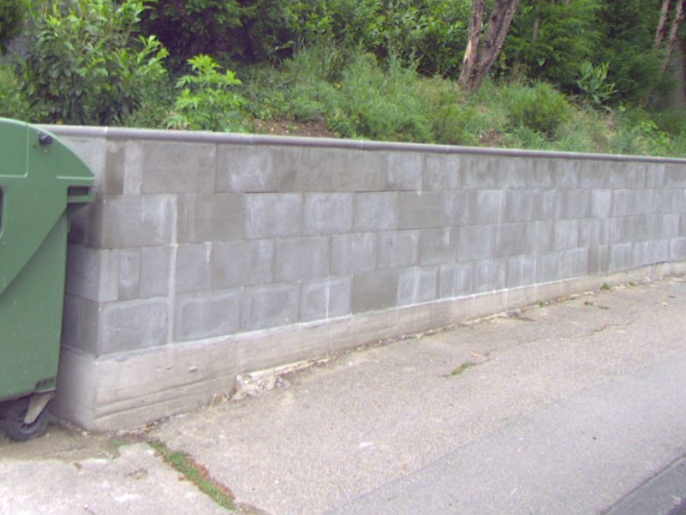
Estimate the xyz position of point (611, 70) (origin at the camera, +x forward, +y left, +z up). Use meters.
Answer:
(14.80, -4.28, 2.97)

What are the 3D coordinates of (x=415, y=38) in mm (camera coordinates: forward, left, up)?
(11931, -992, 2910)

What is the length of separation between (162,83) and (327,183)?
8.67ft

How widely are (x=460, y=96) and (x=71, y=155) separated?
24.4 feet

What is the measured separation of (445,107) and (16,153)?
5693 mm

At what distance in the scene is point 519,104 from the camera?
1080cm

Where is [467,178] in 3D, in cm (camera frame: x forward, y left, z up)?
(647, -88, 56)

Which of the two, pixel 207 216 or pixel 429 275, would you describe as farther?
pixel 429 275

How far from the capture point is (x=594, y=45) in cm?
1305

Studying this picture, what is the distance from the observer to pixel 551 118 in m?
10.7

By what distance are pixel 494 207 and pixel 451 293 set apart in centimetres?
78

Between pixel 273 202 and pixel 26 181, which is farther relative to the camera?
pixel 273 202

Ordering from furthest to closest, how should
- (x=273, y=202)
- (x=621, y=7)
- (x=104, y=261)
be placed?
(x=621, y=7) → (x=273, y=202) → (x=104, y=261)

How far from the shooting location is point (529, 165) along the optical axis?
23.4ft

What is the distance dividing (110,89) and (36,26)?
65cm

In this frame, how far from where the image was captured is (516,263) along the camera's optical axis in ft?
23.6

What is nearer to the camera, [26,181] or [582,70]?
[26,181]

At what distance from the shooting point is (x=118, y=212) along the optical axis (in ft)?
13.0

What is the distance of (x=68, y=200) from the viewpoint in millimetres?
3589

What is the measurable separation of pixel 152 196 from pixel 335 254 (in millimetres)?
1505

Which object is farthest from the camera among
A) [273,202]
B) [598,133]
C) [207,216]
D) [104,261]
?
[598,133]

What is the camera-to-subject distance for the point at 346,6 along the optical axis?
11040 mm

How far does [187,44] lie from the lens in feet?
24.9
